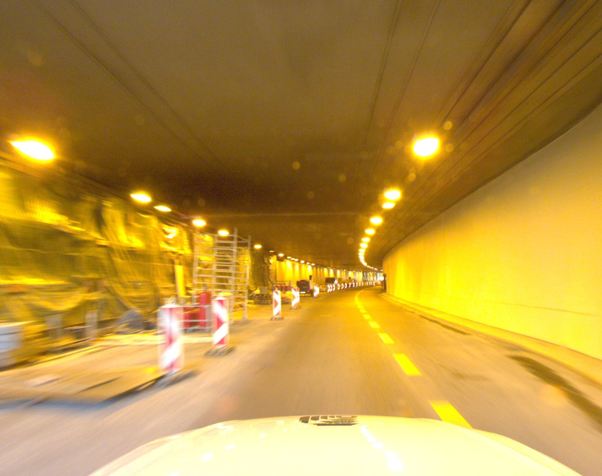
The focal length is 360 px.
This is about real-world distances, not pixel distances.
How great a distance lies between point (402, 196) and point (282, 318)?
666 cm

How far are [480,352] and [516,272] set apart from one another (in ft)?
10.1

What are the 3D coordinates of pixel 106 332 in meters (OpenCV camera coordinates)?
(-5.76, 2.79, 10.78)

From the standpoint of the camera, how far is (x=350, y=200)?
522 inches

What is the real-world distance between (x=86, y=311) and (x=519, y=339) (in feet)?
36.7

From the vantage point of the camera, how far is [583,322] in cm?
625

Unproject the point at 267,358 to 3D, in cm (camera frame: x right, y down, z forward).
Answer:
(-66, 238, 699)

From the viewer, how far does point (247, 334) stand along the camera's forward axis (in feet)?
34.2

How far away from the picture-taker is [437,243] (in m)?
16.2

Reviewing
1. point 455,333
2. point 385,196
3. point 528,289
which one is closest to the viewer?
point 528,289

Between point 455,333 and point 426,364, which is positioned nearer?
point 426,364

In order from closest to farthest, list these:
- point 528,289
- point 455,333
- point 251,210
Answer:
point 528,289, point 455,333, point 251,210

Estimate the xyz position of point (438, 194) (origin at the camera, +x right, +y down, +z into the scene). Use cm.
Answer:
(477, -144, 1225)

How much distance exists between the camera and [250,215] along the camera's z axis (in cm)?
1614

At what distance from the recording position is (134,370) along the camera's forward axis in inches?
226

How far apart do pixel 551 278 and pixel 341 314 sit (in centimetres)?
932

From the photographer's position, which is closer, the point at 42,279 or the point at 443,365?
the point at 443,365

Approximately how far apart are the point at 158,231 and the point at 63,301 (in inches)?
229

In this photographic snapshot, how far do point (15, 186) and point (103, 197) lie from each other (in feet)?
10.7

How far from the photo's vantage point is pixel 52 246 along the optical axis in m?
9.32

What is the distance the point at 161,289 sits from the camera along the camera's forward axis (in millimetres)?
14598

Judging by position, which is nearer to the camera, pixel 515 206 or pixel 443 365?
pixel 443 365

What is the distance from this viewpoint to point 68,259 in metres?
9.87
